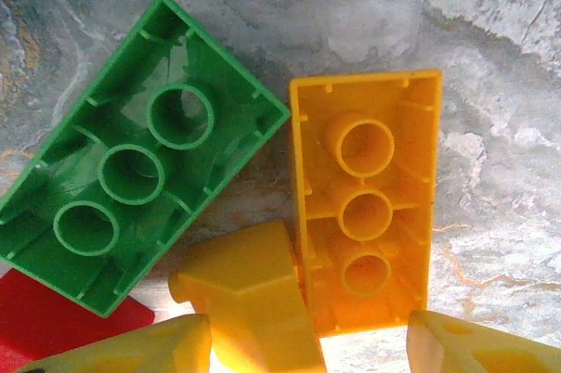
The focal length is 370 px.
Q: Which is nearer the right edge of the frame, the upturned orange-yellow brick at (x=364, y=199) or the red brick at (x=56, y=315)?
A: The upturned orange-yellow brick.
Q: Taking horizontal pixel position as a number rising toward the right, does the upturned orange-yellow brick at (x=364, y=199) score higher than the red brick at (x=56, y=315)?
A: Yes.
